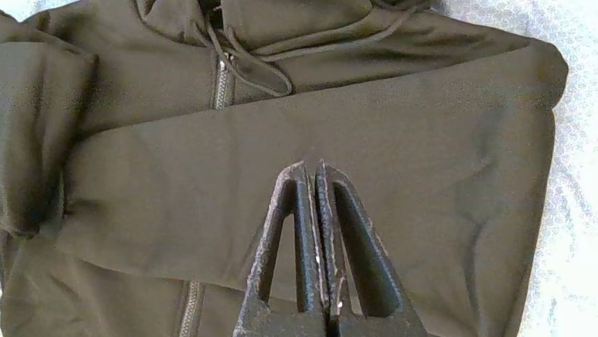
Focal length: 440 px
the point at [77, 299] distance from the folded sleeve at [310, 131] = 12.6 inches
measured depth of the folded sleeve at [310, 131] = 15.6 inches
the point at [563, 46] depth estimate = 14.7 inches
